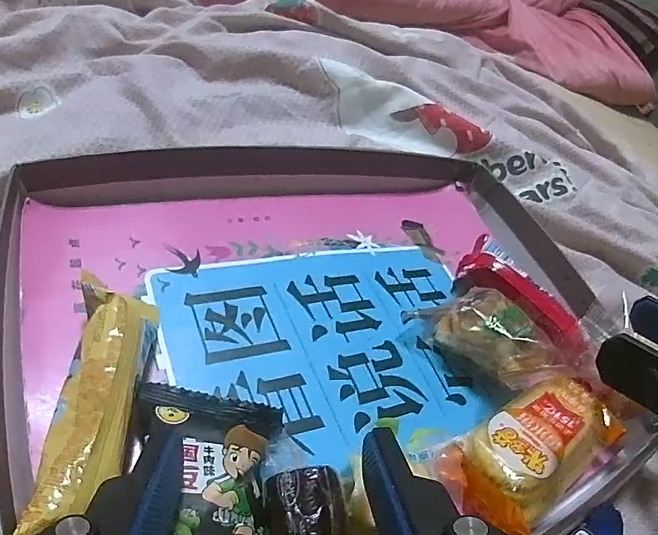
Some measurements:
**Give a pixel on the cartoon boy, and its distance along the optical axis in cm. If something is missing from the image, reply "none".**
(226, 511), 11.8 cm

**Point to a shallow tray. If something is missing from the image, reply "none".**
(1, 328)

**What is the distance between point (9, 17) and the long yellow pack at pixel (96, 405), measured point to point (cm)? Reply in plain English. If something is missing from the image, reply "none".**
About 38.9 cm apart.

**Depth reading at point (554, 519) (cm)? Reply in plain English.**
Approximately 16.0 cm.

**Give the pixel coordinates of the small dark wrapped candy. If something is missing from the image, reply "none".**
(306, 502)

**Find the distance between point (478, 148) and point (265, 438). (in cm) Reply in plain English.**
About 30.8 cm, straight-line.

